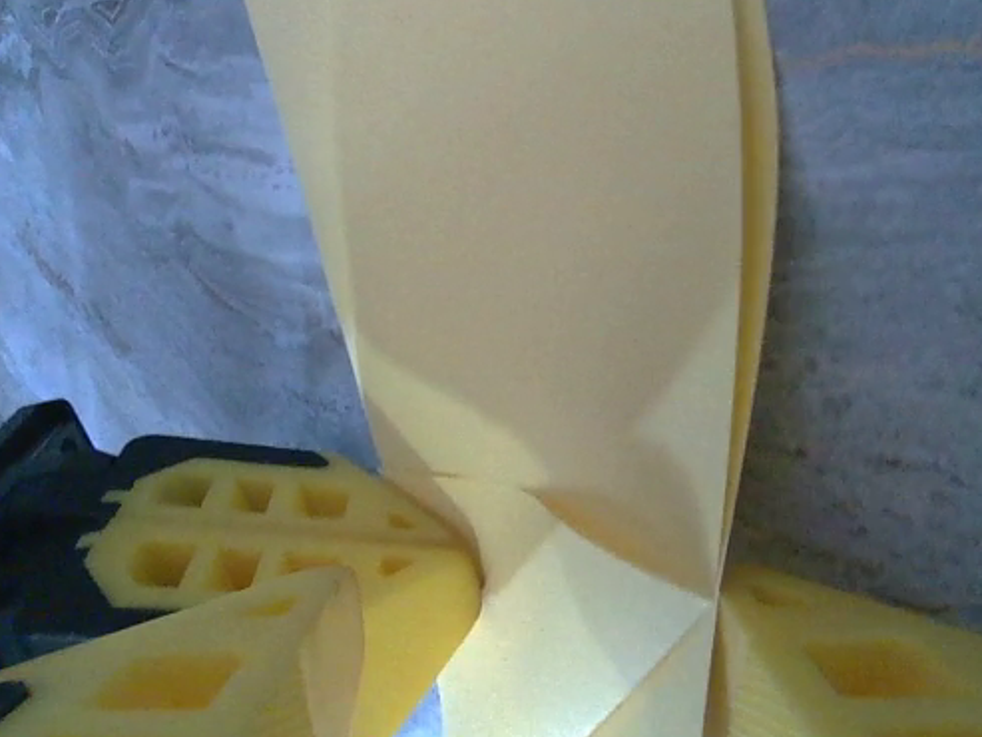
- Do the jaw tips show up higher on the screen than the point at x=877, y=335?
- No.
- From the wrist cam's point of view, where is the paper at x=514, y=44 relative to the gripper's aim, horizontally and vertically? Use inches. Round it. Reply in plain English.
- 0 inches left and 2 inches up in the end effector's frame.
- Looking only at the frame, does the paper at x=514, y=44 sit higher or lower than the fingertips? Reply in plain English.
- In the frame, the paper at x=514, y=44 appears higher than the fingertips.
